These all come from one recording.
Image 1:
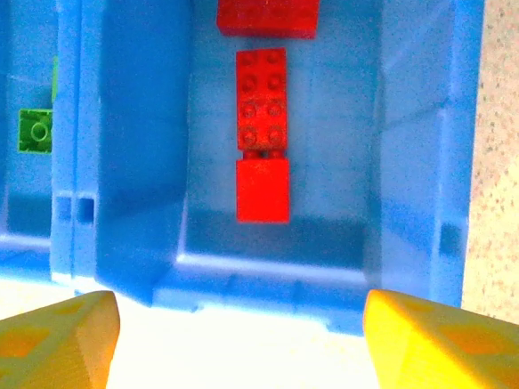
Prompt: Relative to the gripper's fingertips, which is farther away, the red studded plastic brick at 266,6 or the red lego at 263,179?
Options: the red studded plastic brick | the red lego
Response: the red studded plastic brick

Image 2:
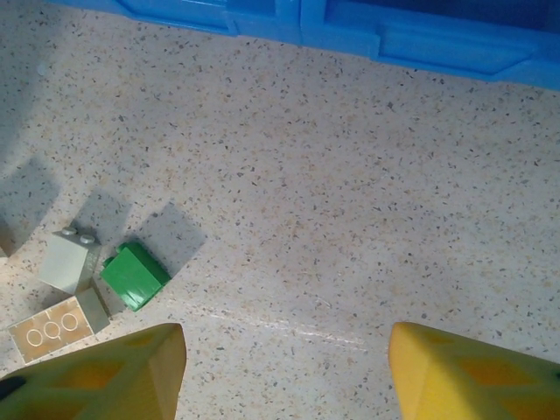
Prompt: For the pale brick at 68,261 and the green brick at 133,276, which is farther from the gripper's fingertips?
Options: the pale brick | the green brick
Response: the pale brick

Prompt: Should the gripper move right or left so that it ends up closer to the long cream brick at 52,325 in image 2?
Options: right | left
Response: left

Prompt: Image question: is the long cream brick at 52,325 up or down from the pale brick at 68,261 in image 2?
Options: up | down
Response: down

